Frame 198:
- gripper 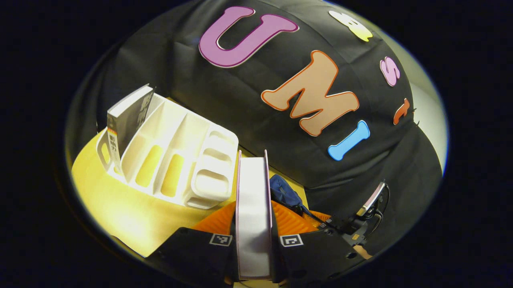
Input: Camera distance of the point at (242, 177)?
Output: Approximately 13.0 cm.
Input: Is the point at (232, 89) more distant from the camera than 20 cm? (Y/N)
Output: Y
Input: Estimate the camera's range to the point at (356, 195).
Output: It's 62.0 cm away.
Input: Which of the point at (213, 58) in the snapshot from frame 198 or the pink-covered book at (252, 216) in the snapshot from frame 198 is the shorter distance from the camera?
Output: the pink-covered book at (252, 216) in the snapshot from frame 198
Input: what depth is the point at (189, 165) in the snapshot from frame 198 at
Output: 38.4 cm or so.
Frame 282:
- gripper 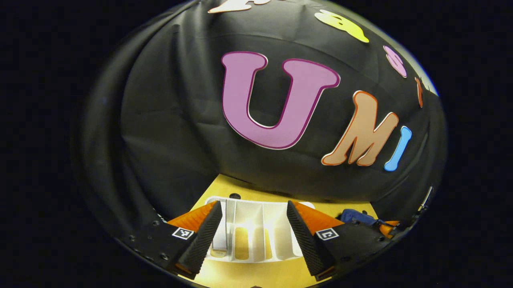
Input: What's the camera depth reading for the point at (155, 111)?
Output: About 31.2 cm.
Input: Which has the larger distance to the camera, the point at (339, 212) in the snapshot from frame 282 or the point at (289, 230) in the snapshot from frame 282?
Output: I think the point at (339, 212) in the snapshot from frame 282.
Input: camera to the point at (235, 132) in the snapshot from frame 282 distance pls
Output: 39.8 cm or so.
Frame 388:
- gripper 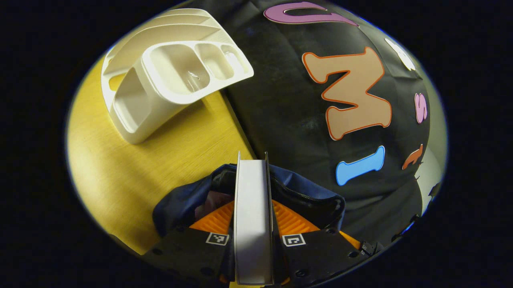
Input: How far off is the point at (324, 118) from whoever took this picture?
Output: 35.6 cm from the camera.
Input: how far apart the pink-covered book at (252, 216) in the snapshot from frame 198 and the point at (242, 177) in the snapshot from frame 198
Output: The distance is about 4.7 cm.
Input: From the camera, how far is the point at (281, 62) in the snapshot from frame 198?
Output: Its depth is about 30.2 cm.
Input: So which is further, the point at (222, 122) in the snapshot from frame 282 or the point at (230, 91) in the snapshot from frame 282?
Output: The point at (222, 122) in the snapshot from frame 282 sits farther back.
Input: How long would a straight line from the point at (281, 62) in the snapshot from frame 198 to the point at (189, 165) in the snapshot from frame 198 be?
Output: Approximately 47.4 cm.
